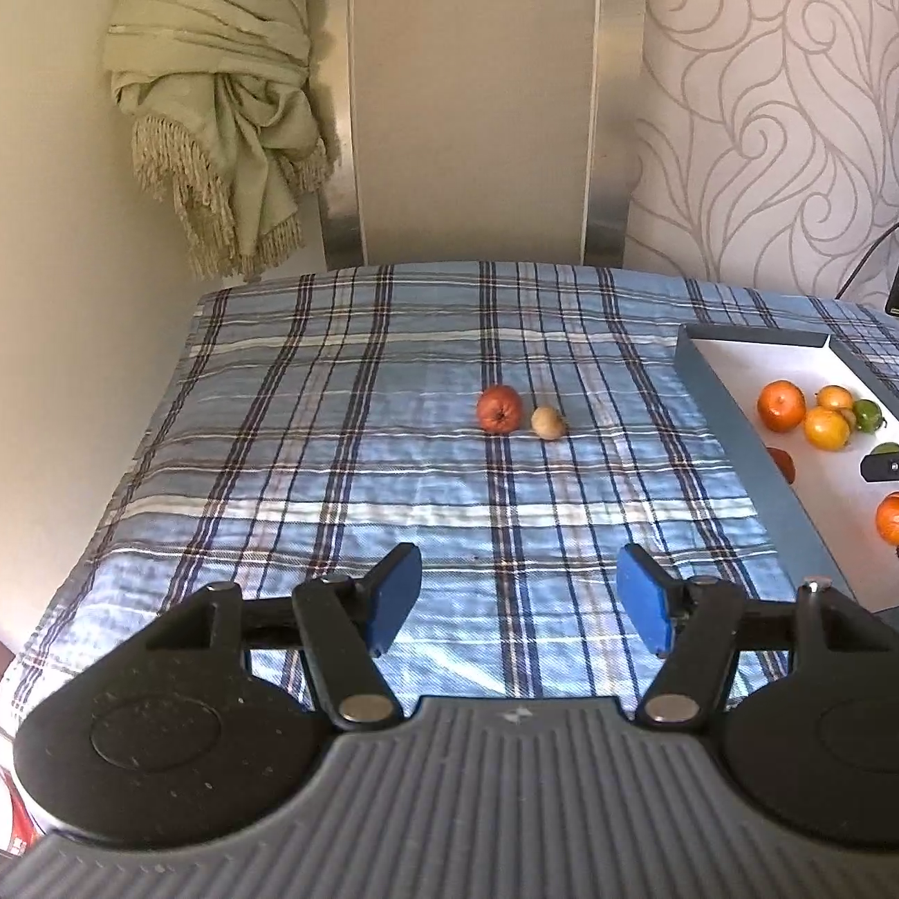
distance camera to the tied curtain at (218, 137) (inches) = 14.7
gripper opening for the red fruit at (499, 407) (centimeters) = 3.4
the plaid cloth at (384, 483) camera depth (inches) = 12.8
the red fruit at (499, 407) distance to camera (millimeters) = 356
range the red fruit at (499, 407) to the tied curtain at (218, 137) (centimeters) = 38.3
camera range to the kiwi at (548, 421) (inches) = 14.0
